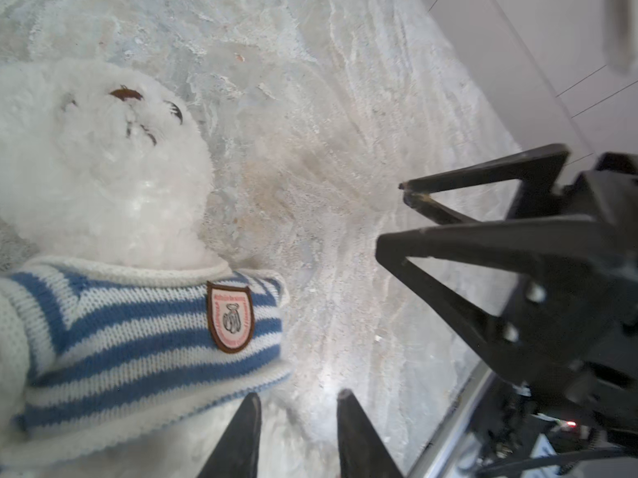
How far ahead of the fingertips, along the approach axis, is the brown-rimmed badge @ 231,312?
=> About 6.5 cm
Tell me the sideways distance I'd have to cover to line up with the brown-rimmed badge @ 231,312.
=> Left: 3.7 cm
